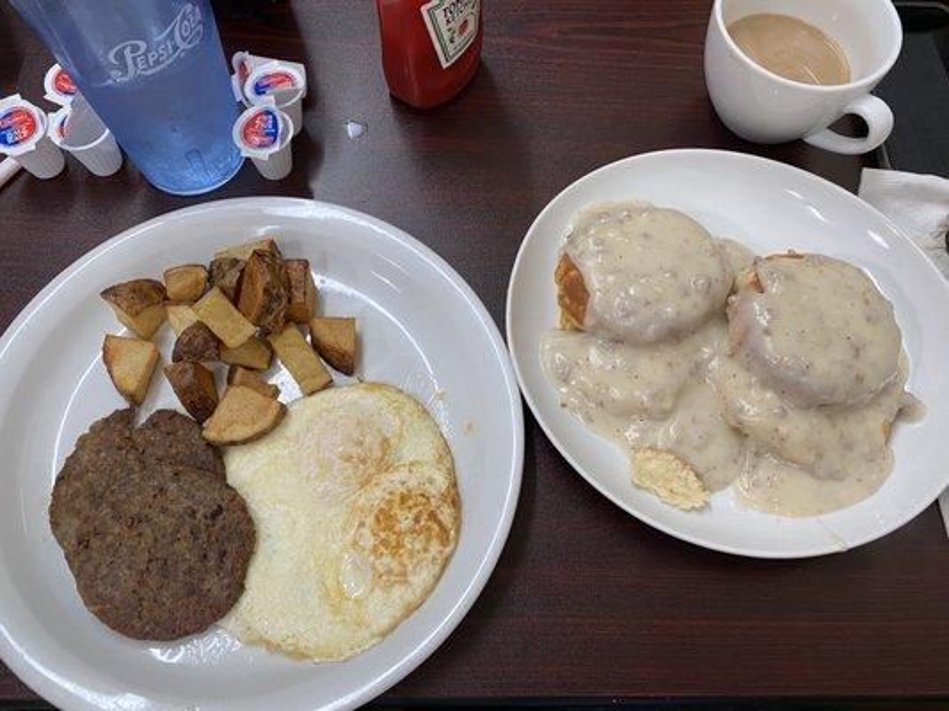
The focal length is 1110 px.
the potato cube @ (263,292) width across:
23 millimetres.
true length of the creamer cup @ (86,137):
46 millimetres.
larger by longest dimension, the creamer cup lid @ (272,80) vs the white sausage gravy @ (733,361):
The white sausage gravy.
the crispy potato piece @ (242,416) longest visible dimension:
44 millimetres.
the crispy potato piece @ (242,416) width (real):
29 millimetres.
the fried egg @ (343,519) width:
114 millimetres.
